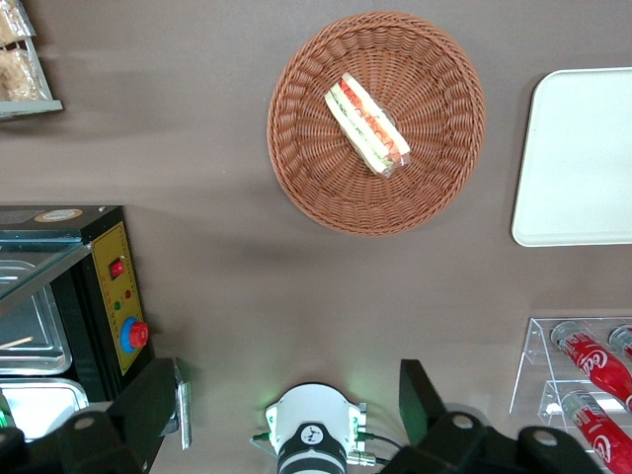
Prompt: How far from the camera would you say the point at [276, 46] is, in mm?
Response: I'd estimate 527 millimeters.

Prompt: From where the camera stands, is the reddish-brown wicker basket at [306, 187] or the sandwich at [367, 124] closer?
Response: The sandwich is closer.

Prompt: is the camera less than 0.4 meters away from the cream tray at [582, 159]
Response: No.

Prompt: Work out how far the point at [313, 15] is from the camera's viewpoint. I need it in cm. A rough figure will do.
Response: It's 51 centimeters away.

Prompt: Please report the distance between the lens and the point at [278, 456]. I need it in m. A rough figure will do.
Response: 0.64 meters or so.

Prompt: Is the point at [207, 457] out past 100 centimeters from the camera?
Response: No.

